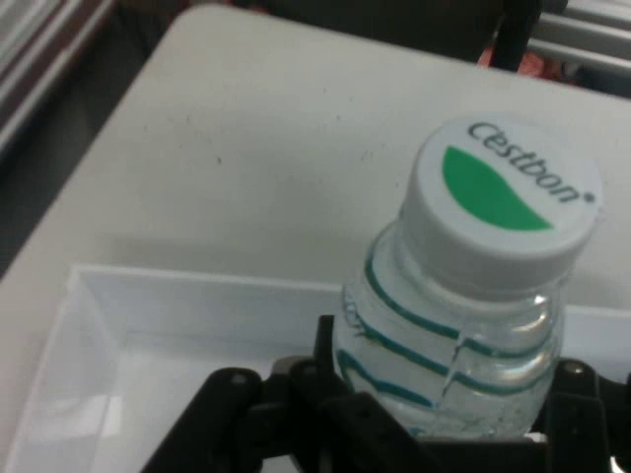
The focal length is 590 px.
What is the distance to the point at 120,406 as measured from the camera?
0.314m

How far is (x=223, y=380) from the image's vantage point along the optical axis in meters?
0.129

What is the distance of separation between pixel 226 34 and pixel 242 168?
129mm

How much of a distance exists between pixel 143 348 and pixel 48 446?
77mm

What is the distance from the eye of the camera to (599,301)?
0.351 metres

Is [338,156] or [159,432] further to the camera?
[338,156]

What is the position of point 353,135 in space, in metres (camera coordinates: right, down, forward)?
(0.026, -0.070, 0.417)

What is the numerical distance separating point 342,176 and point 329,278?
7.7cm

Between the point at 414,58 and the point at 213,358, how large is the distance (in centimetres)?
27.0

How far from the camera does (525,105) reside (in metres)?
0.429

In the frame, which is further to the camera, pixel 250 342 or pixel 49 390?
pixel 250 342

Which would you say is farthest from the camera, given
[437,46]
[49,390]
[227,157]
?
[437,46]

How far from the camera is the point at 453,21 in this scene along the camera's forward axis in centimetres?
51.3

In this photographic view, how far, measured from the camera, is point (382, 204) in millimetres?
385

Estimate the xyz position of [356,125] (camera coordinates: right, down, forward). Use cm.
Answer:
(2.8, -7.8, 42.1)

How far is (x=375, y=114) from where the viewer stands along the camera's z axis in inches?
16.76

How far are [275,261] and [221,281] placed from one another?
8.6 cm

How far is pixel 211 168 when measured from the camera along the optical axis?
1.320 feet

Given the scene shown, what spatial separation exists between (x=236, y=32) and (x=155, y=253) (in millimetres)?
200

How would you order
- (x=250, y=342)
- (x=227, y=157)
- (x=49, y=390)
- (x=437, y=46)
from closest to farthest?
(x=49, y=390), (x=250, y=342), (x=227, y=157), (x=437, y=46)

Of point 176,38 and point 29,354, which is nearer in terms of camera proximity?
point 29,354

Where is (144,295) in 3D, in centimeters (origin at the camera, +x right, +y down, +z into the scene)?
(-8.5, 2.9, 29.6)

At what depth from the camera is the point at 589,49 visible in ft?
1.879
